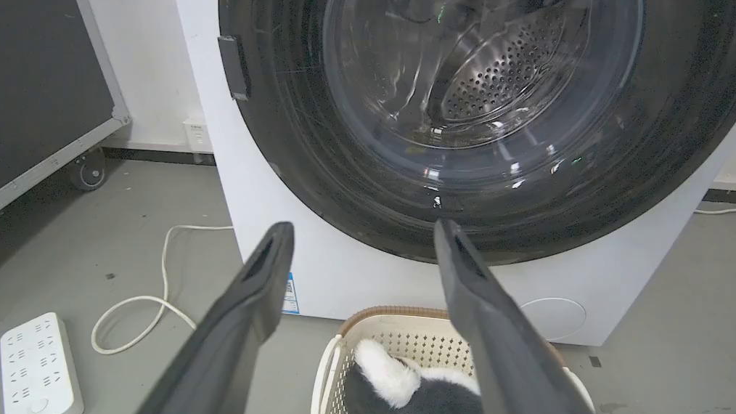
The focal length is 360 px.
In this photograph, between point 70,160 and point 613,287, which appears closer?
point 613,287

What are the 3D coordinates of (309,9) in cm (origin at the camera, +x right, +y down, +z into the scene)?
(-5.8, -19.4, 35.0)

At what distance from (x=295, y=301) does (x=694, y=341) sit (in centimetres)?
73.8

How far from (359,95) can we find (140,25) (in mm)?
856

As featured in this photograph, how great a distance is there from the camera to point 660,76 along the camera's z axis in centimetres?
31.1

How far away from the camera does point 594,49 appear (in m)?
0.358

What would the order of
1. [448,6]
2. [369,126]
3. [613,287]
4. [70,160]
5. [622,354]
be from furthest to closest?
[70,160] > [622,354] > [613,287] > [369,126] > [448,6]

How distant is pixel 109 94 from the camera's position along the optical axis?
101.4 cm

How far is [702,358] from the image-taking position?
1.953ft

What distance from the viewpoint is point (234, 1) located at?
324 mm

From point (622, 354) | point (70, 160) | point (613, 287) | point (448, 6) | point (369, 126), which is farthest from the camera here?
point (70, 160)

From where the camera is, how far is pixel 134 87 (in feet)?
3.411

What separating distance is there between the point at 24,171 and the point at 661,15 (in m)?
1.163

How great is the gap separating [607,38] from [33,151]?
1.124 meters

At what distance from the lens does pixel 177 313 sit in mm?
682

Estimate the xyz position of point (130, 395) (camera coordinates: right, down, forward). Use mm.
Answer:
(-382, 303, 560)

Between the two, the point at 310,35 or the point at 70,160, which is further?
the point at 70,160

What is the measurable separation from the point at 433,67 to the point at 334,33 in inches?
4.47

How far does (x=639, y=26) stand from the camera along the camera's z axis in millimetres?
324

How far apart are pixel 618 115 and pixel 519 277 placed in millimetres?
256

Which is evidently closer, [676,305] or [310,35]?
[310,35]

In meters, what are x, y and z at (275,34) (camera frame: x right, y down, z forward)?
(-0.091, -0.170, 0.352)

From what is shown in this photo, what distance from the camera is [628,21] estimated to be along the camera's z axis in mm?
326
